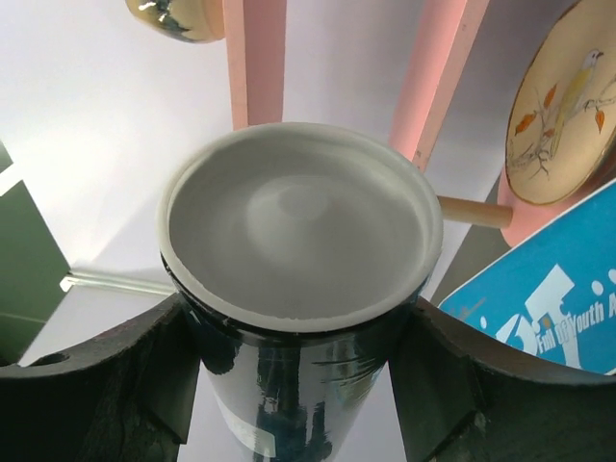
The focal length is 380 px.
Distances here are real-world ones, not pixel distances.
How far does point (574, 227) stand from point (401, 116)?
0.699 feet

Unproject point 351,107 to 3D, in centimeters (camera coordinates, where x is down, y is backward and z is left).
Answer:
(-20.2, -59.9, -7.0)

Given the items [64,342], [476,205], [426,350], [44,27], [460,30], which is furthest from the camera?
[64,342]

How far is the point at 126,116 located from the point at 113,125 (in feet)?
0.130

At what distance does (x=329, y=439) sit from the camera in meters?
0.137

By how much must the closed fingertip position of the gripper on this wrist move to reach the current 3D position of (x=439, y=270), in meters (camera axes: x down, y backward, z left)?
(0.059, -0.661, -0.286)

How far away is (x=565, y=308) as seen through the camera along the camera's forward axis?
1.170ft

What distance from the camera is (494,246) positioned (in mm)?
575

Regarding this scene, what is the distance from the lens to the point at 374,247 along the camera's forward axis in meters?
0.106

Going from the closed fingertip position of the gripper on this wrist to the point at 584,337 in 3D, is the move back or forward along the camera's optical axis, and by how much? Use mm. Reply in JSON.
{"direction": "forward", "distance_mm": 180}

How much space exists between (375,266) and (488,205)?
43.8cm

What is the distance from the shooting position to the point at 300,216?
0.109 metres

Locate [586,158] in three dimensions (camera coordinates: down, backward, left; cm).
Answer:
(-6.8, -33.3, -24.9)

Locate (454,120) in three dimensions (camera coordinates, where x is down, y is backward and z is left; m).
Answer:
(-0.176, -0.583, -0.228)

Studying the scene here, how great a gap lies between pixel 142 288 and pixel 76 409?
1040 millimetres

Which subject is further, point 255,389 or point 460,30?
point 460,30

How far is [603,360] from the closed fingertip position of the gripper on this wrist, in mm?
300

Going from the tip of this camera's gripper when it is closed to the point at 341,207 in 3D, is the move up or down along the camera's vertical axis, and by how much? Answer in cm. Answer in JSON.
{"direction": "up", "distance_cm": 2.8}

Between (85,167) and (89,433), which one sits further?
(85,167)

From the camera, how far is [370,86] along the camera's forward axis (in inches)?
22.44

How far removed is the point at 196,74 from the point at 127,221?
1.437 ft

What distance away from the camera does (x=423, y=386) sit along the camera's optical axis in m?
0.098

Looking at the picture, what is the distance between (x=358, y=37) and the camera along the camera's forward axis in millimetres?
524

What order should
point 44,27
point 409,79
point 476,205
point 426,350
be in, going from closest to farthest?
1. point 426,350
2. point 409,79
3. point 476,205
4. point 44,27

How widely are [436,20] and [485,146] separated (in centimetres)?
32.5

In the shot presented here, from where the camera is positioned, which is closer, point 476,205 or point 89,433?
point 89,433

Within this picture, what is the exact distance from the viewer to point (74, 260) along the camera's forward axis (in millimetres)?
1035
